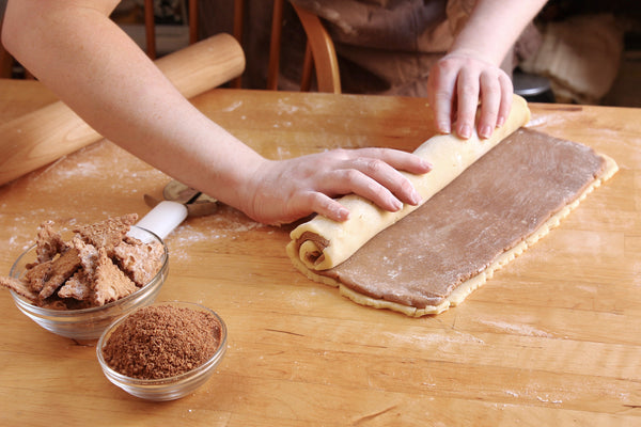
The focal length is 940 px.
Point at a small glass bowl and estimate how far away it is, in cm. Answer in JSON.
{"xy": [93, 315], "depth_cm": 78.5}
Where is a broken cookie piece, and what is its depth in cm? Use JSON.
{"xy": [107, 232], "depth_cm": 83.0}
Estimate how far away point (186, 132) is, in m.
0.948
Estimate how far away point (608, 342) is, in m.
0.801
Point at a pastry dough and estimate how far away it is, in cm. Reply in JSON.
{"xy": [468, 225], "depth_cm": 93.2}
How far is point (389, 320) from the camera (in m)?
0.833
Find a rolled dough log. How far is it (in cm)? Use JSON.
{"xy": [374, 219], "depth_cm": 90.0}
